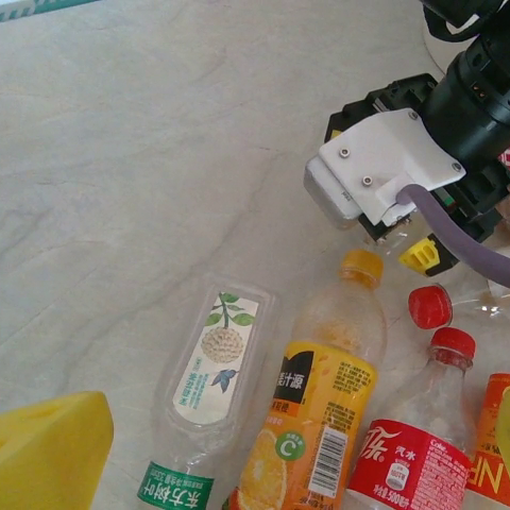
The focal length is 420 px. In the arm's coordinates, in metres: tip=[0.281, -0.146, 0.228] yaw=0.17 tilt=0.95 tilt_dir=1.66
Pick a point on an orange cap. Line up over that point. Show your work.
Orange cap: at (362, 267)
Going straight down, the gripper lands at: (271, 452)
Gap right in the picture ≈ 0.061 m
Gap up in the picture ≈ 0.119 m
Picture right, in the arm's axes = (cos(yaw), sin(yaw)) = (cos(0.17), sin(0.17)) = (0.986, 0.169)
Picture up, in the arm's axes = (-sin(yaw), cos(yaw)) = (-0.169, 0.986)
Move = gap right * picture right + gap up * picture up = 0.061 * (0.986, 0.169) + 0.119 * (-0.169, 0.986) = (0.040, 0.128) m
Target = tip + move = (0.281, -0.146) + (0.040, 0.128) = (0.321, -0.018) m
Length of the move = sqrt(0.040^2 + 0.128^2) = 0.134 m
Lined up before moving (within 0.02 m)? 0.134 >= 0.02, so no
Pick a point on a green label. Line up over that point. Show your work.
Green label: at (176, 488)
Going straight down, the gripper lands at: (271, 452)
Gap right in the picture ≈ -0.050 m
Gap up in the picture ≈ -0.018 m
Picture right, in the arm's axes = (cos(yaw), sin(yaw)) = (cos(0.17), sin(0.17)) = (0.986, 0.169)
Picture up, in the arm's axes = (-sin(yaw), cos(yaw)) = (-0.169, 0.986)
Move = gap right * picture right + gap up * picture up = -0.050 * (0.986, 0.169) + (-0.018) * (-0.169, 0.986) = (-0.046, -0.026) m
Target = tip + move = (0.281, -0.146) + (-0.046, -0.026) = (0.235, -0.172) m
Length of the move = sqrt((-0.046)^2 + (-0.026)^2) = 0.053 m
Lined up before moving (within 0.02 m)? 0.053 >= 0.02, so no
